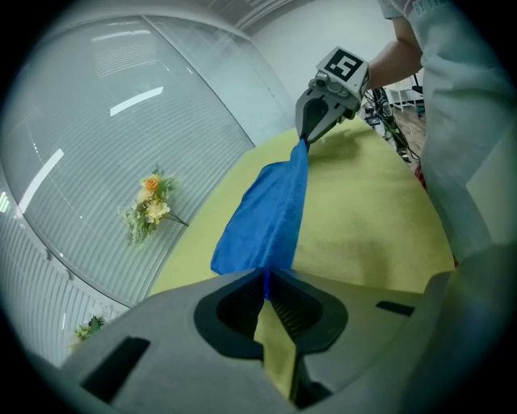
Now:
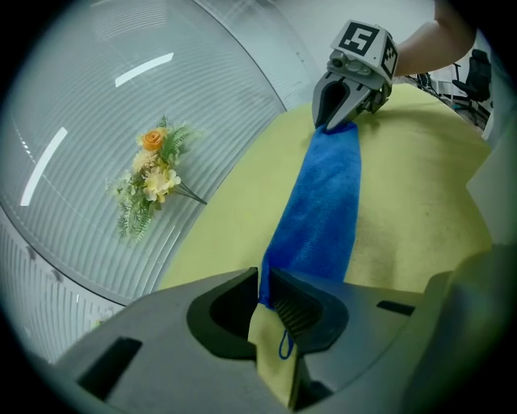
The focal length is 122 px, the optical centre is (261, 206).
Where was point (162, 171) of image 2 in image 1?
[158, 203]
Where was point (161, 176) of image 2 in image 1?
[157, 207]
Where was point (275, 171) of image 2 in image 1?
[229, 201]
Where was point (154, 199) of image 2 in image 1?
[152, 221]
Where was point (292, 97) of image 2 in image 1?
[261, 133]
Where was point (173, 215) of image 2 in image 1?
[164, 234]
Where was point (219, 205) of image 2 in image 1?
[196, 226]
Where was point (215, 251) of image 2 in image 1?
[190, 253]
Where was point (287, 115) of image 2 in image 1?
[251, 153]
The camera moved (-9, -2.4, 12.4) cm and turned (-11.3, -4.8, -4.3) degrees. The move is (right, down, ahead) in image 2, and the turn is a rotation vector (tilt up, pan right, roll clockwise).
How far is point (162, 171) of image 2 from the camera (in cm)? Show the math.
Same point in image 1: (158, 203)
Lens distortion: too large to triangulate
Estimated depth ~ 20.4 cm
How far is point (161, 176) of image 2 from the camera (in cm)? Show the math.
Same point in image 1: (157, 207)
Lens distortion: too large to triangulate
Estimated depth ~ 19.8 cm
